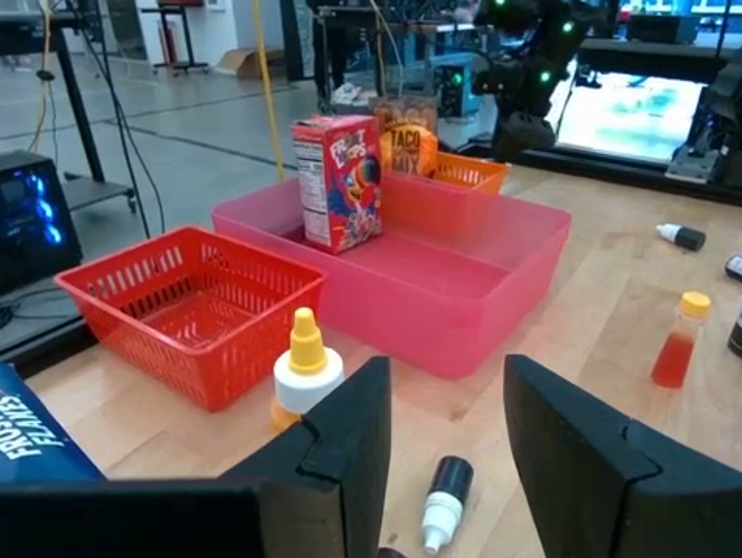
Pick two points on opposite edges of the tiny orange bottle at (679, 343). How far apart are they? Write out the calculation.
Physical size ≈ 6.6 cm
Opposite edges: (664, 385), (699, 292)
Apparent size = sqrt((699 - 664)^2 + (385 - 292)^2) = 99 px
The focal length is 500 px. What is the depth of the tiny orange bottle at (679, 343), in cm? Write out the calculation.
Distance from the camera = focal length * physical size / apparent size = 500 * 6.6 / 99 = 33.3 cm
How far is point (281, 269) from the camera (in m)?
0.360
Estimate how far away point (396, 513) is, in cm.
24.7
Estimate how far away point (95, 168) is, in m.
2.687
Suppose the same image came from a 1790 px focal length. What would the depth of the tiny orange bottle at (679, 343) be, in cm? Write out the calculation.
Distance from the camera = focal length * physical size / apparent size = 1790 * 6.6 / 99 = 119.3 cm
